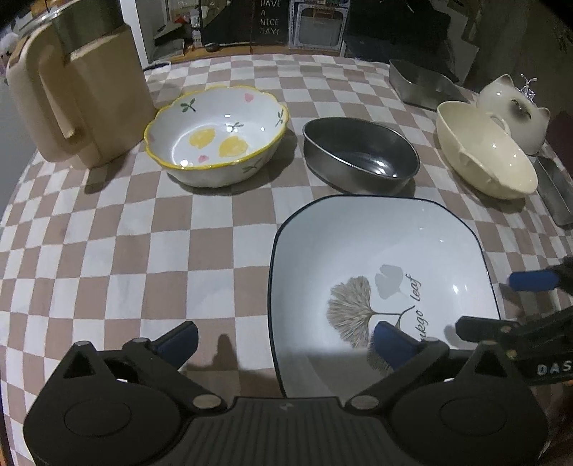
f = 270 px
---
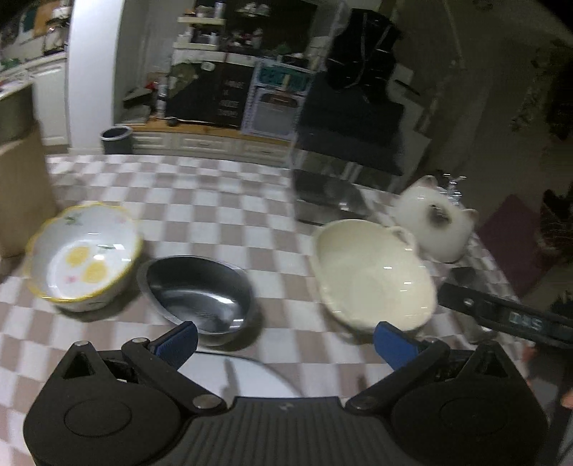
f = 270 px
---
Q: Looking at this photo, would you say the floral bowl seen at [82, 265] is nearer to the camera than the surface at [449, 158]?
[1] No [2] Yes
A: [2] Yes
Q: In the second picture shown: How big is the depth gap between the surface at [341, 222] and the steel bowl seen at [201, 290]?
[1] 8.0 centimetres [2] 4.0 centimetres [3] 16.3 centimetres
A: [1] 8.0 centimetres
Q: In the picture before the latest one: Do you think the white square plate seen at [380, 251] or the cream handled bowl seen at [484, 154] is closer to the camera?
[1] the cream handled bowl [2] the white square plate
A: [2] the white square plate
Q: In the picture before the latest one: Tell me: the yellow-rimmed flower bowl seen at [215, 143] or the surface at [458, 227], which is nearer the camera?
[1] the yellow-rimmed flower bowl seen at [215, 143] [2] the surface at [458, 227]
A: [2] the surface at [458, 227]
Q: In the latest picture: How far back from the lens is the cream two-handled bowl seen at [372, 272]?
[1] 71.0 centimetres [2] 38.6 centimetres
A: [2] 38.6 centimetres
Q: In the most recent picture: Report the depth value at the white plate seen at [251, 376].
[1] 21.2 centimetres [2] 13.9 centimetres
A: [1] 21.2 centimetres
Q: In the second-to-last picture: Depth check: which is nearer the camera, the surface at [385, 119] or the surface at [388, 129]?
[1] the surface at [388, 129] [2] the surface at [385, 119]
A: [1] the surface at [388, 129]
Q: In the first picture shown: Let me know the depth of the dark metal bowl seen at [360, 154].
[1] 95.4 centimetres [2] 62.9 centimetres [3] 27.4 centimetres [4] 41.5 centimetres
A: [3] 27.4 centimetres
